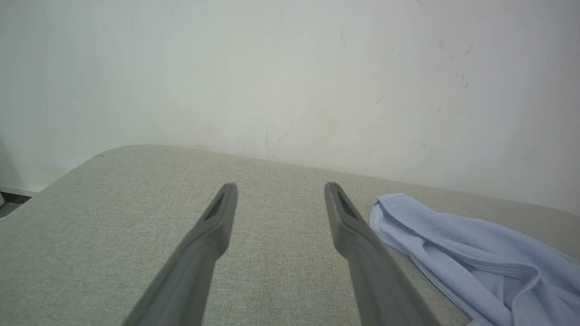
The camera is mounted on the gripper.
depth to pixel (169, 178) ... 32cm.
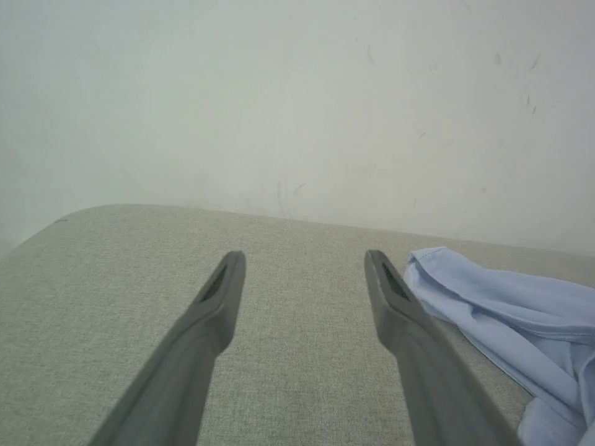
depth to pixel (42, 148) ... 56cm.
